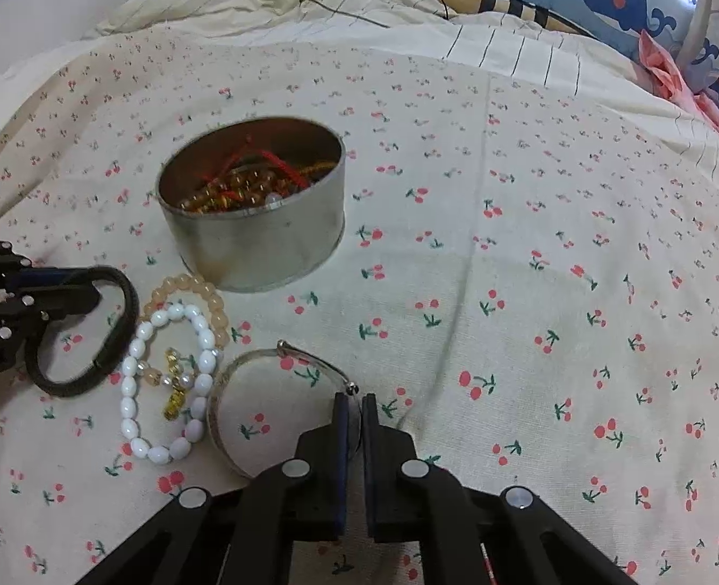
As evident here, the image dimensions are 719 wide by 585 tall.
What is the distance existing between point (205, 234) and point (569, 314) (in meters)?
0.173

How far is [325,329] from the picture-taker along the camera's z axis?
5.57 inches

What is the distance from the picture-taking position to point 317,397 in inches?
4.99

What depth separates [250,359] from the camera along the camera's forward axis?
0.445 ft

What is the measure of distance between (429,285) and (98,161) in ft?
1.080

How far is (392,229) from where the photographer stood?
0.577 feet

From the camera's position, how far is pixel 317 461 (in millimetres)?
81

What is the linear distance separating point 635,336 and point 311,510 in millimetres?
182

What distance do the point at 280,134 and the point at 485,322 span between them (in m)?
0.156

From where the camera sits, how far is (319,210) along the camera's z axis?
142 mm

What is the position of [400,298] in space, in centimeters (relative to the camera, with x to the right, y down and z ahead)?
(1.8, 0.3, 14.6)

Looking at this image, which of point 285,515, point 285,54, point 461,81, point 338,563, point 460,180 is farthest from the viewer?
point 285,54

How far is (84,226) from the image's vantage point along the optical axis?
191mm

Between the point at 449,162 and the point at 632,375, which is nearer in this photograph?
the point at 632,375

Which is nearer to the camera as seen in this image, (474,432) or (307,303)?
(474,432)

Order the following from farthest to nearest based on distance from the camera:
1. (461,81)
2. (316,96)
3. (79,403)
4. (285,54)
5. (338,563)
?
(285,54) > (461,81) > (316,96) > (79,403) > (338,563)

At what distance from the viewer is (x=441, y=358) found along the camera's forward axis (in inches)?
5.19

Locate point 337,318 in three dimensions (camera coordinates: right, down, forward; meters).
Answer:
(-0.009, 0.011, 0.143)

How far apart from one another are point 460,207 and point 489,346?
0.290 ft

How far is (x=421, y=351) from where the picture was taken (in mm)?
134

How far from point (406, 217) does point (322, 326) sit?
0.263 feet

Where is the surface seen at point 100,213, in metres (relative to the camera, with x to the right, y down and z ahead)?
(-0.202, -0.068, 0.196)

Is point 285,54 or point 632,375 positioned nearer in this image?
point 632,375
